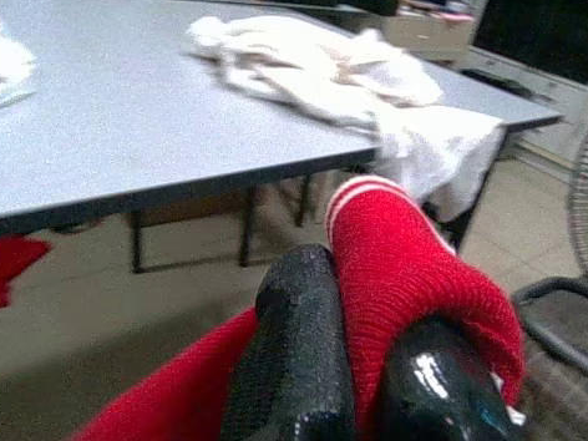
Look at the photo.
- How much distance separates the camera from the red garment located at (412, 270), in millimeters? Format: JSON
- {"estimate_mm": 66}
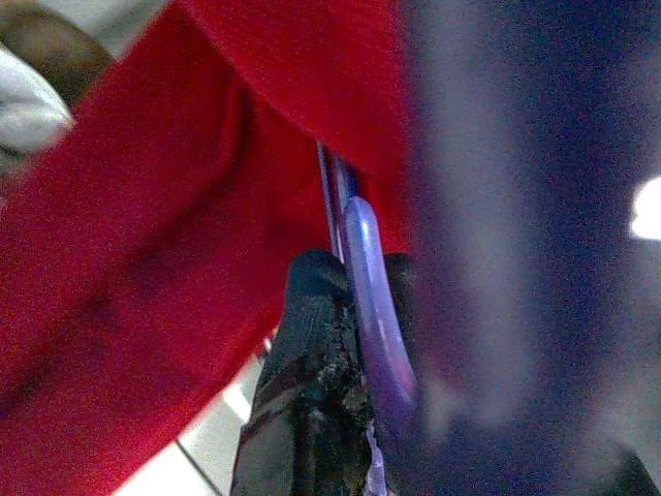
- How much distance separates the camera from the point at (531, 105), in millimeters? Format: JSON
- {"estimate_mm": 65}
